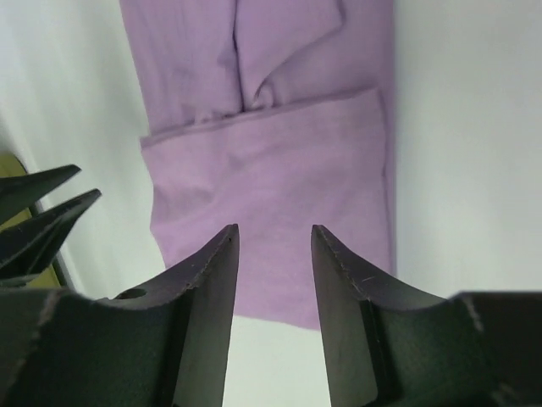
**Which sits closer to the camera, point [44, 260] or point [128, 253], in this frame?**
point [44, 260]

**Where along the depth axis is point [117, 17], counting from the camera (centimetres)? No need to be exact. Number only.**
34

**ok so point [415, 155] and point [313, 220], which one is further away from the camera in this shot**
point [313, 220]

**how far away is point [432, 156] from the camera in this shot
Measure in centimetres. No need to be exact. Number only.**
23

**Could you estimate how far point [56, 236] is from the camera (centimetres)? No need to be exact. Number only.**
26

